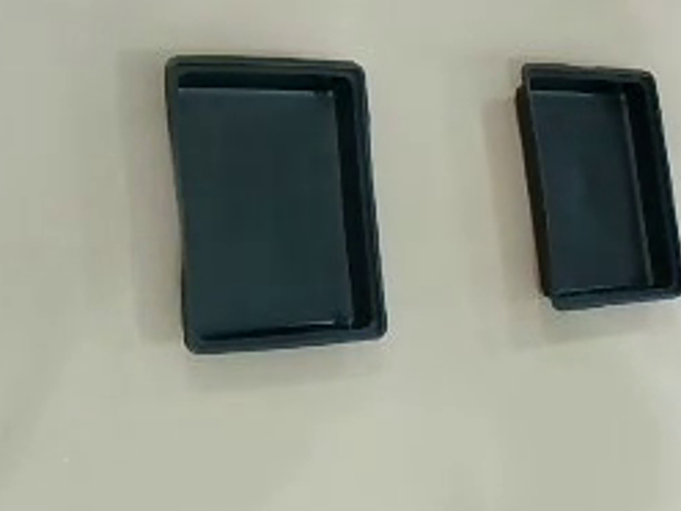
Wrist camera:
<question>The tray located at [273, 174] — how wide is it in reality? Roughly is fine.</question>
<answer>That'd be about 13cm.</answer>
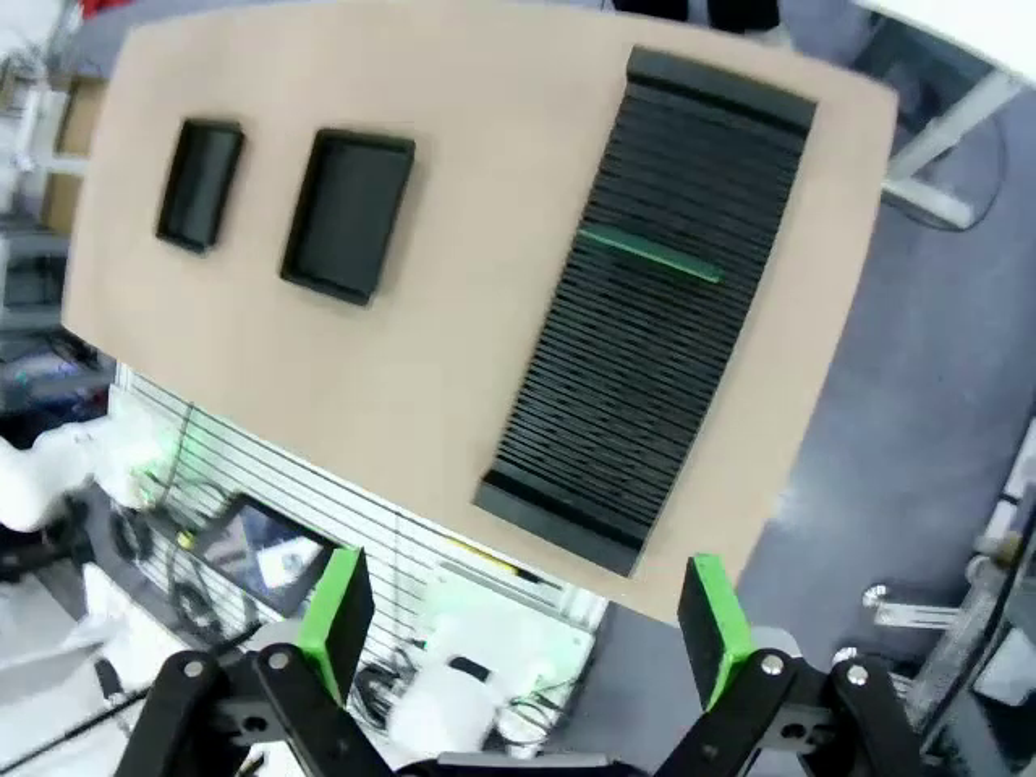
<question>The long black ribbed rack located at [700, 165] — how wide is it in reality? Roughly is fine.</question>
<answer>That'd be about 17cm.</answer>
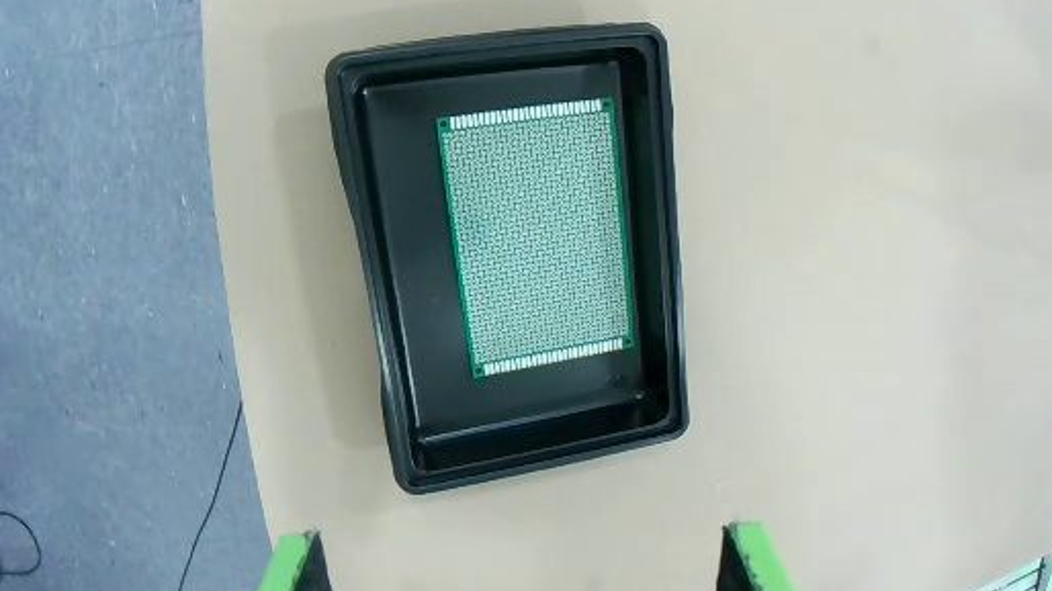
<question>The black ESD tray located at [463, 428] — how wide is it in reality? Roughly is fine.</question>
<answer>That'd be about 13cm.</answer>
